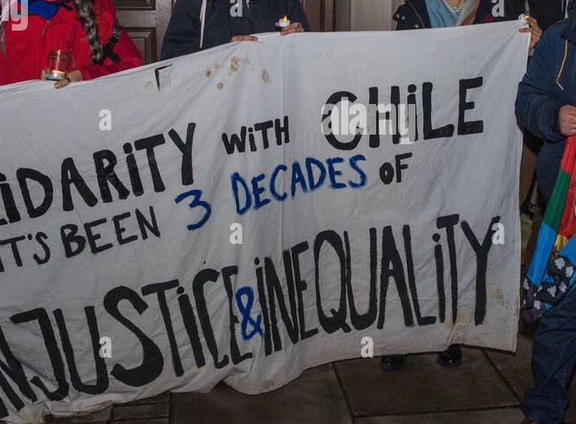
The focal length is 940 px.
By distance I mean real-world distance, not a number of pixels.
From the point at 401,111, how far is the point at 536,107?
78 centimetres

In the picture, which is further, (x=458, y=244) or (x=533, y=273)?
(x=458, y=244)

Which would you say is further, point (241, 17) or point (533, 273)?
point (241, 17)

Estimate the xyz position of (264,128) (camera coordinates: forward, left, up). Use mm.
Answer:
(3986, 96, 352)

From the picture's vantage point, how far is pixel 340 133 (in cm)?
412

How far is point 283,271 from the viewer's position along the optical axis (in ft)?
13.6

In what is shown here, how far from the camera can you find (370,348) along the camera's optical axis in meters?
4.39

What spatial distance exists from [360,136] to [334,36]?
0.46 meters

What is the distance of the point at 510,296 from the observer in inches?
174

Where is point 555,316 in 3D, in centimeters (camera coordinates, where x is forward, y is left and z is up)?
(359, -104, -40)

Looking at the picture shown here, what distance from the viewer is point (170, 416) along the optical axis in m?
4.03

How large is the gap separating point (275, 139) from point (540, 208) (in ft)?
4.61

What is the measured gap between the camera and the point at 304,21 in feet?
14.5

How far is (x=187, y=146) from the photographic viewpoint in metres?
3.90

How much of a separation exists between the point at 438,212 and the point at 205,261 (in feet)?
3.58

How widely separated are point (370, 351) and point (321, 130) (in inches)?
42.3

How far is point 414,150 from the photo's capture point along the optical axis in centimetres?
421

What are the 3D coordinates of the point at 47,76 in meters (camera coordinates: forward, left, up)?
(3.72, 0.93, 0.53)

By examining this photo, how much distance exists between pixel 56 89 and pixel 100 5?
0.57m

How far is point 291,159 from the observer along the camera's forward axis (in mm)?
4070
